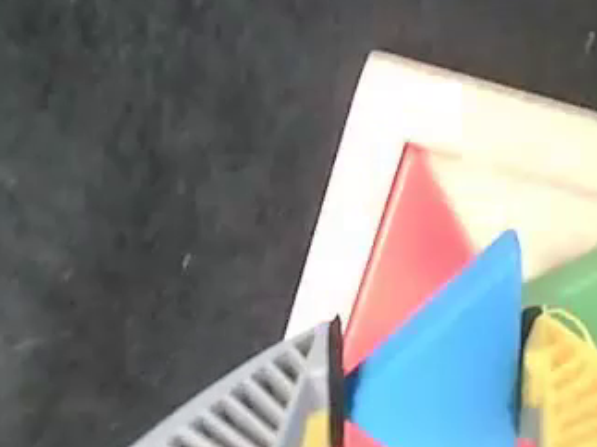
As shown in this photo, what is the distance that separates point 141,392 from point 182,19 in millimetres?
74

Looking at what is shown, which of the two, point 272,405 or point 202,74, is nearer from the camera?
point 272,405

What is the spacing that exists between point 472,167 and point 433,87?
1.6cm

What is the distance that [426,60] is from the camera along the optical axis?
0.14m

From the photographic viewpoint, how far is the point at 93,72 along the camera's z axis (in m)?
0.15

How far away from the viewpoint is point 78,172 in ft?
0.51

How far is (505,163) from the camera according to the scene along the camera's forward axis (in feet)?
0.47

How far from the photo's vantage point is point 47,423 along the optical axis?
0.18m

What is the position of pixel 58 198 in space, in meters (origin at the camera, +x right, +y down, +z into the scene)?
(-0.043, -0.005, 0.158)

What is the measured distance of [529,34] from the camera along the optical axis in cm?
13.9

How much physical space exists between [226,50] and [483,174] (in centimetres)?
4.9

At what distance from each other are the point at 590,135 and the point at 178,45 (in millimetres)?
72

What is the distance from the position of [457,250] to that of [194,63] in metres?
0.06

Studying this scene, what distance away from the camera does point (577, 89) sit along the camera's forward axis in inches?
5.59

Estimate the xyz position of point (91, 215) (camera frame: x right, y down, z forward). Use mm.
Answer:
(-38, -2, 159)

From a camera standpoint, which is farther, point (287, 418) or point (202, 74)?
point (202, 74)

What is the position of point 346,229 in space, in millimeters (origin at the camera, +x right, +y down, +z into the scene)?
(9, 1, 149)

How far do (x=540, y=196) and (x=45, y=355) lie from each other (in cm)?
10.0

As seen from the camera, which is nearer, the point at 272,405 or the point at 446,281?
the point at 272,405

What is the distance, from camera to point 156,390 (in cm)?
17.1

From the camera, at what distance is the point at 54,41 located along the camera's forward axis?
0.15 m
